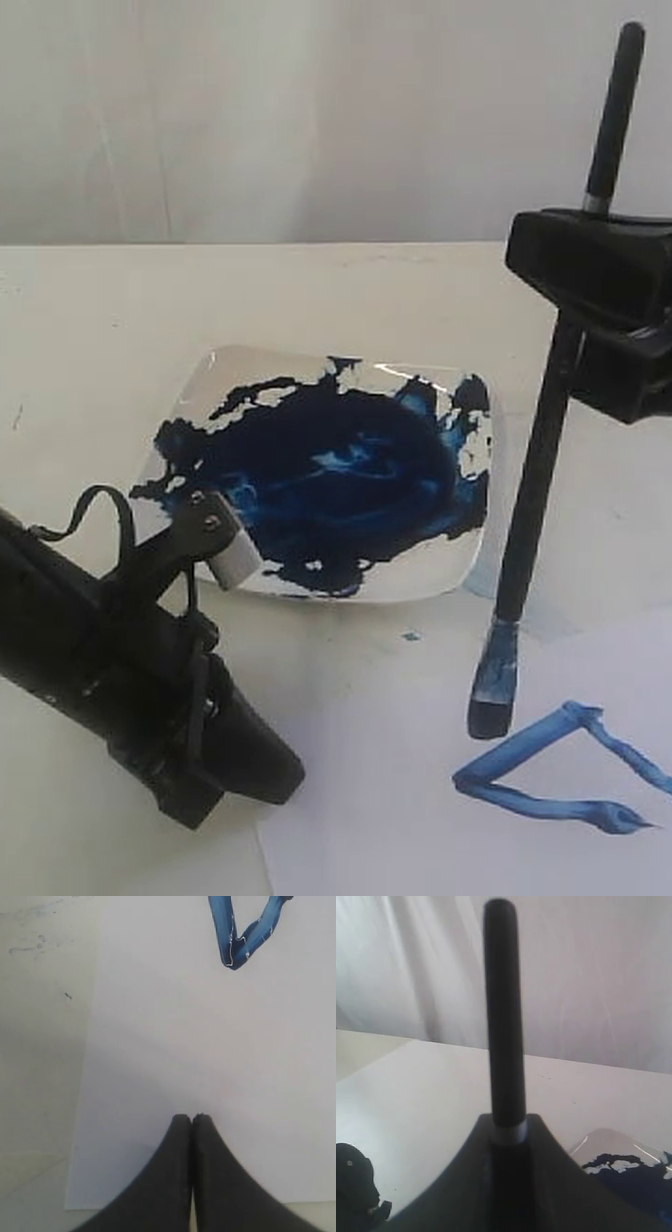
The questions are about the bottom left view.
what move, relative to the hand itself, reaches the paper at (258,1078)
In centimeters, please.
Right 3.0 cm / up 0.6 cm / forward 3.9 cm
